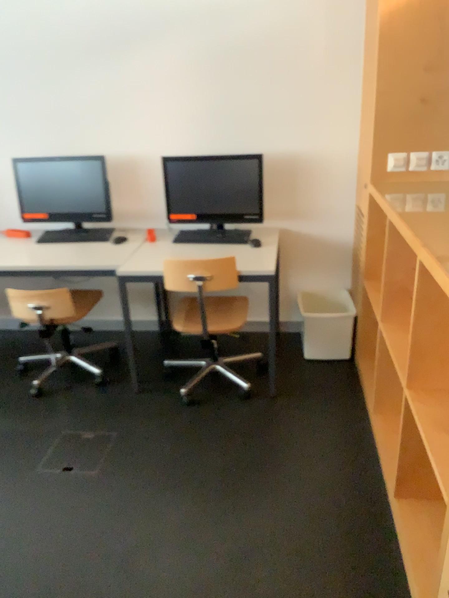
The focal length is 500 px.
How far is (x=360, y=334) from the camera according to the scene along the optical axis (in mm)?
2949

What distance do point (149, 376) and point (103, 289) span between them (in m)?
0.59

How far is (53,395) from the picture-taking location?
2.84 meters

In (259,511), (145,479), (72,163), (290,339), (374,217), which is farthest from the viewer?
(290,339)

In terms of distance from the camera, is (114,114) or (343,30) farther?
(114,114)

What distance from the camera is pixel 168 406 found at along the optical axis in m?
2.68

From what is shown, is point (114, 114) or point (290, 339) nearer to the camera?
point (114, 114)

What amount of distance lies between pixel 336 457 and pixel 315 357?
88cm

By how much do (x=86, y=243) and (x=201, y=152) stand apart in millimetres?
890

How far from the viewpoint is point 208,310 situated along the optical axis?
283 cm

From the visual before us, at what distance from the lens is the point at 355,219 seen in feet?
9.44

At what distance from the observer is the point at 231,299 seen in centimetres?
283

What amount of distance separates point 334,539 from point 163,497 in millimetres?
691

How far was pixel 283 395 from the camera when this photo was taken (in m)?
2.73

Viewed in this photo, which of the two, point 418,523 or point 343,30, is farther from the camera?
point 343,30

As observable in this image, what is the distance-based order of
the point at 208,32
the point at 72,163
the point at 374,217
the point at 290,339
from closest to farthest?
the point at 374,217, the point at 208,32, the point at 72,163, the point at 290,339

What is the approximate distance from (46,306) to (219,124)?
1459 millimetres

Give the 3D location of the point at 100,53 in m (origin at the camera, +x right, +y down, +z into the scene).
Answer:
(-0.72, -1.39, 2.94)

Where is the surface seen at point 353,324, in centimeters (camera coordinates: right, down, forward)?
(77, 19, 301)

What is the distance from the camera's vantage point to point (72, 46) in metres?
2.95

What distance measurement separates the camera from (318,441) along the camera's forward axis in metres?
2.34

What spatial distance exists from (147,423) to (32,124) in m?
1.97

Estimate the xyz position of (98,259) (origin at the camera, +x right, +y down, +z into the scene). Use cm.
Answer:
(-69, -18, 277)
